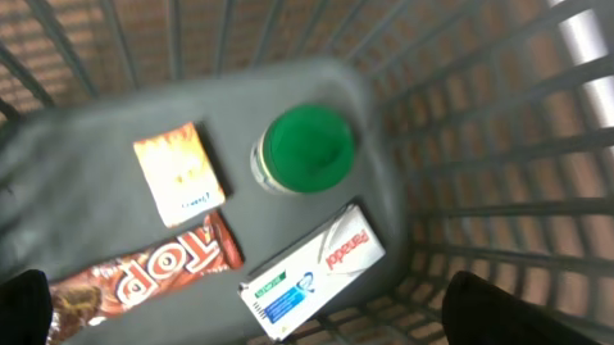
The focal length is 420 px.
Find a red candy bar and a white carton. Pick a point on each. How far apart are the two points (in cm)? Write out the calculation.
Red candy bar: at (96, 294), depth ≈ 33.0 cm
White carton: at (296, 282), depth ≈ 33.6 cm
Offset in the image plane ≈ 16.0 cm
Depth offset = 33.6 − 33.0 = 0.6 cm
Distance = √(offset in the image plane² + depth offset²) = √(16.0² + 0.6²) = 16.0 cm
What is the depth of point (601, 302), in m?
0.224
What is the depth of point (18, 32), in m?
0.240
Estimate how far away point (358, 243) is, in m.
0.362
